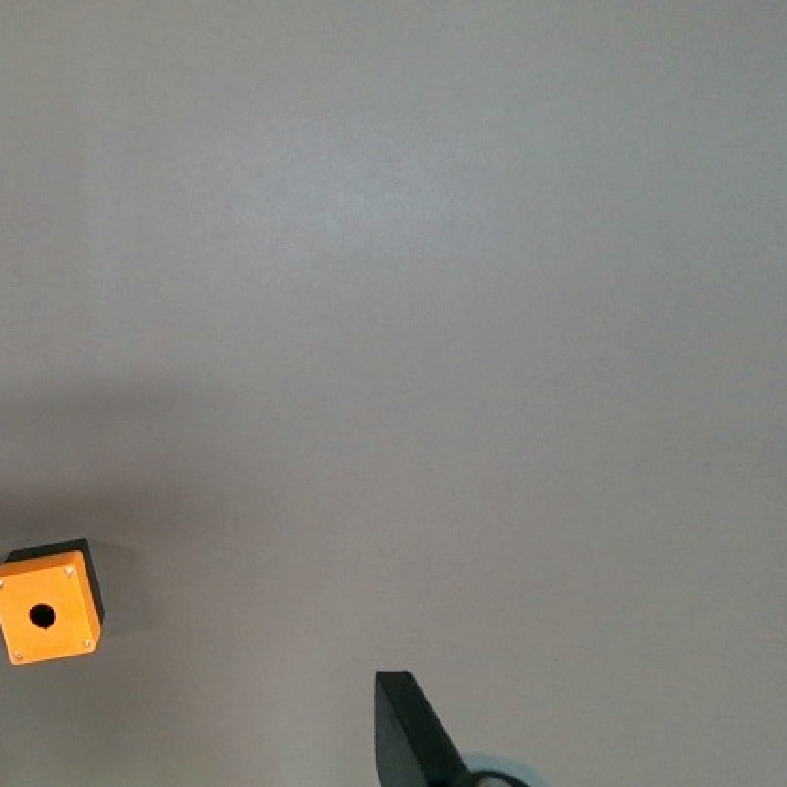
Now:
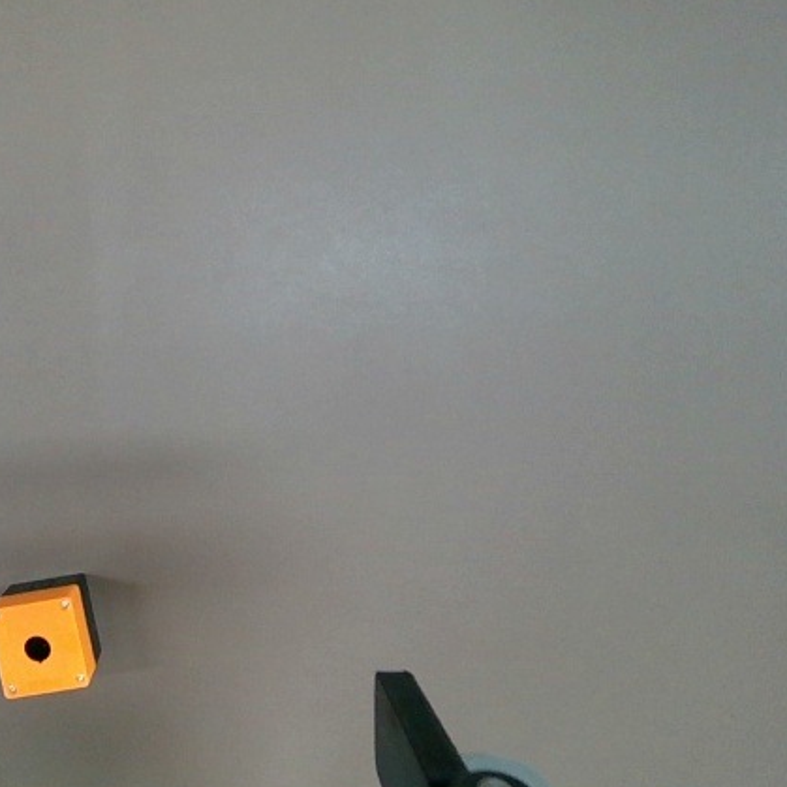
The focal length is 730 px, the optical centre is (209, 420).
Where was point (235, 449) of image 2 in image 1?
[237, 412]
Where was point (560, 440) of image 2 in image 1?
[564, 398]
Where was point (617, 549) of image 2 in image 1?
[616, 505]
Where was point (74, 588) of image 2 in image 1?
[77, 555]
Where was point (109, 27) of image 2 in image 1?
out of view
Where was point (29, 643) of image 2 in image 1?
[33, 610]
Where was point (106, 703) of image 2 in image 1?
[111, 664]
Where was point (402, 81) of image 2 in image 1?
[410, 25]
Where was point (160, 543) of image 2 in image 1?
[162, 507]
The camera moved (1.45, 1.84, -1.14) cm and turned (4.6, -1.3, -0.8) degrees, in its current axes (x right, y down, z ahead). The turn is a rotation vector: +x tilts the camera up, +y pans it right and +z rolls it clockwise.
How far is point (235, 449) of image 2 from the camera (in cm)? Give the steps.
Match in image 1: (237, 412)
Lens distortion: small
With the camera's turn undone = (237, 412) rotated by (-4.6, 1.3, 0.8) degrees = (253, 471)
Disparity in y = 471 - 449 = 22 px
Pixels from centre = 471 - 420 = 51 px
Depth = (focal length * move down - pixels from centre * move ahead) / disparity = (730 * 1.84 - 51 * (-1.14)) / 22 = (1343.2 - (-58.14)) / 22 = 1401.34 / 22 = 63.7 cm
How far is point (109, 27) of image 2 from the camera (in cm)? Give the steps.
Match in image 1: out of view, so can't triangulate
Depth ≈ 59.6 cm
